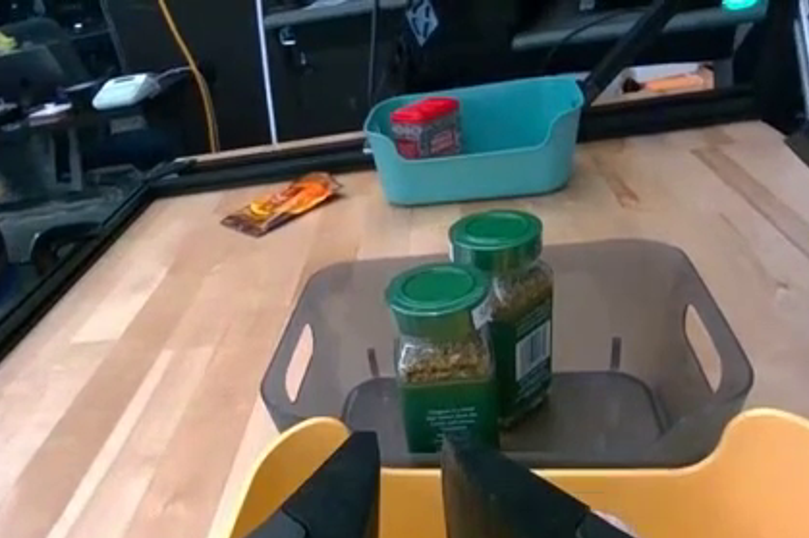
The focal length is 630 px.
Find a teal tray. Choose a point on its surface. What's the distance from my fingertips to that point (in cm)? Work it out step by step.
Where the fingertips would meet: pixel (391, 463), depth ≈ 11.0 cm
Teal tray: pixel (502, 134), depth ≈ 69.0 cm
Ahead = object depth - fingertip depth = 69.0 - 11.0 = 58.0 cm
Right of the fingertips ≈ 17.7 cm
Down from the fingertips ≈ -26.3 cm
Total distance = √(ahead² + right² + down²) = √(58.0² + 17.7² + (-26.3)²) = 66.1 cm
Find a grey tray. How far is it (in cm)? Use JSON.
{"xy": [676, 330], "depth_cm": 31.6}
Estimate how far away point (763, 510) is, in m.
0.227
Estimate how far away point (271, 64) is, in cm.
112.5
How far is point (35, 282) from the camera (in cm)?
61.3
